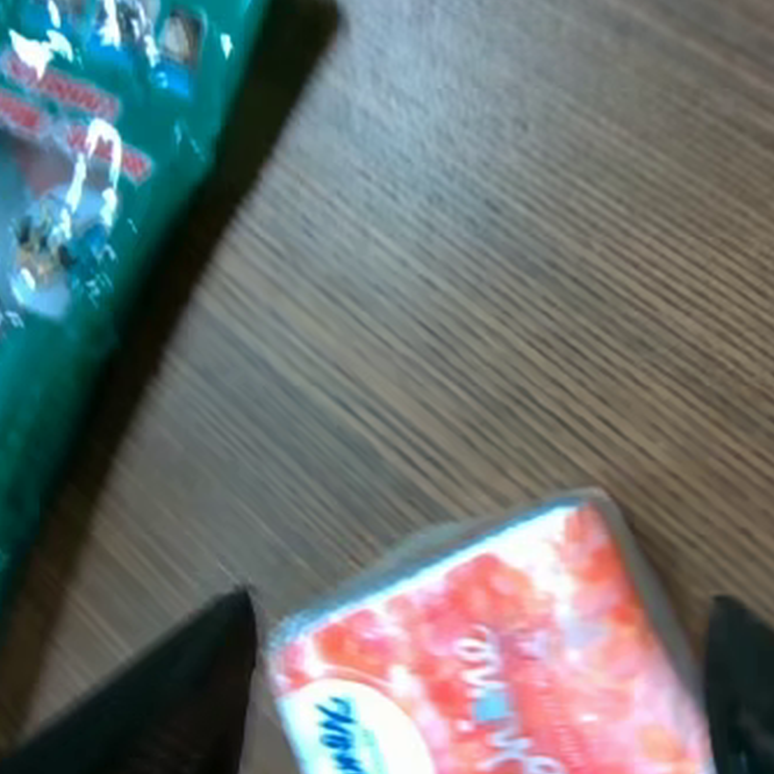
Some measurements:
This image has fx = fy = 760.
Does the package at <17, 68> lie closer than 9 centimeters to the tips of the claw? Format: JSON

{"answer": false}

